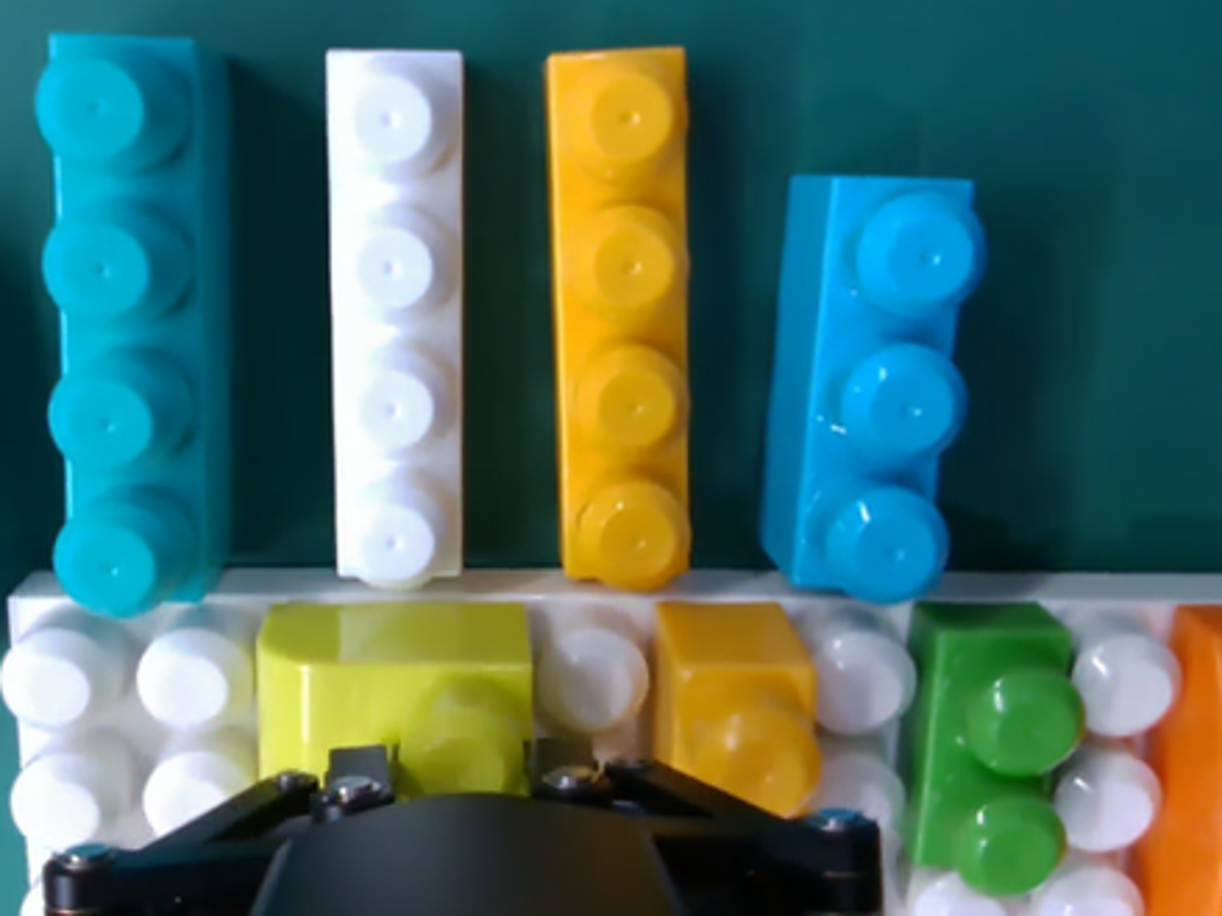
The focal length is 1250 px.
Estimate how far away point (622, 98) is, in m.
0.273
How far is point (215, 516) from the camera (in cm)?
30.4
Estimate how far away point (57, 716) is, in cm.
29.2
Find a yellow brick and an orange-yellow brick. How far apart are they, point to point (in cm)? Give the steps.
Yellow brick: pixel (388, 675), depth ~ 26.7 cm
Orange-yellow brick: pixel (616, 93), depth ~ 27.2 cm
Difference in the image plane ~ 13.4 cm
Depth difference = 27.2 - 26.7 = 0.5 cm
Total distance = sqrt(difference in the image plane**2 + depth difference**2) = sqrt(13.4**2 + 0.5**2) = 13.4 cm
